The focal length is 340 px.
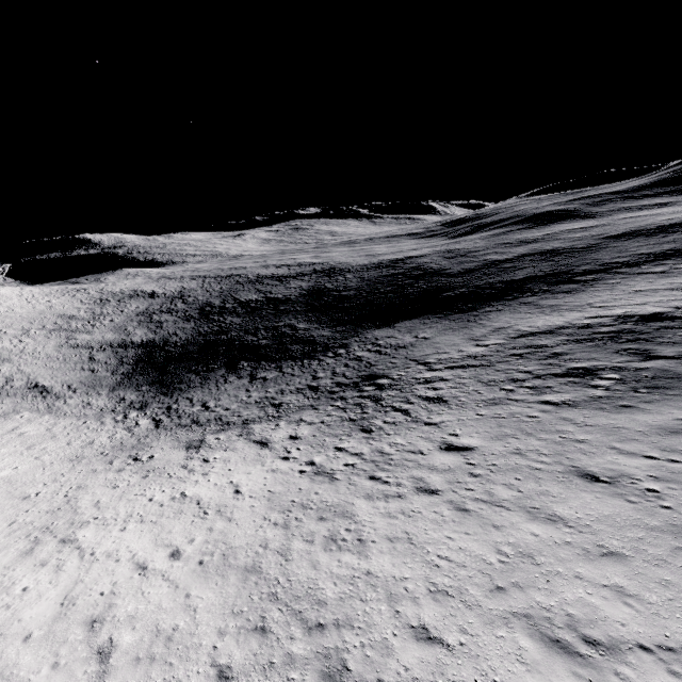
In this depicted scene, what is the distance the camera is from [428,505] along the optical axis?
11.2 metres

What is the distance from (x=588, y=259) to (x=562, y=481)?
42.7 metres

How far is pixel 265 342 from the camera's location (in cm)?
4816

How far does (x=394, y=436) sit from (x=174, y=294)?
7595cm

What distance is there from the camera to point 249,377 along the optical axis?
38250 millimetres

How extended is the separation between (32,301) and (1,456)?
58.5 meters

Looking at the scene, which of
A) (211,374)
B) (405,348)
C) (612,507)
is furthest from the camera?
(211,374)

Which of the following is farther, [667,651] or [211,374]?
[211,374]

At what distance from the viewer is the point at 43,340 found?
53.9 metres

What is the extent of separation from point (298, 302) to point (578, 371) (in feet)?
162

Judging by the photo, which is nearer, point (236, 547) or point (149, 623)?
point (149, 623)

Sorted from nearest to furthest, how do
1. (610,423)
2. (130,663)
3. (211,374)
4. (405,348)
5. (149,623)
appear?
1. (130,663)
2. (149,623)
3. (610,423)
4. (405,348)
5. (211,374)

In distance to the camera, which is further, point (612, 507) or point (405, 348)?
point (405, 348)

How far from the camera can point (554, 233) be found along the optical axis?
6712 centimetres

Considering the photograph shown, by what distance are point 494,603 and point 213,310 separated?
6613cm

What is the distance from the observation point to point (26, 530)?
15.3 metres

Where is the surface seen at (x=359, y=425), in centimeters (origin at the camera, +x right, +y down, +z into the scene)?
(109, 494, 1989)

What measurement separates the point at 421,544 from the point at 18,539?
16868 mm

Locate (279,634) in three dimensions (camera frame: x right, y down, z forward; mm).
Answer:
(-1371, 6568, 7629)

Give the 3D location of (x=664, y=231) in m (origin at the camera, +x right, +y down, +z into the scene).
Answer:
(43.01, -14.52, 45.34)

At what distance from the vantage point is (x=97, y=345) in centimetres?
5388

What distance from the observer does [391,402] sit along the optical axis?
72.6 ft

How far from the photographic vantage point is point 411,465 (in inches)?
552
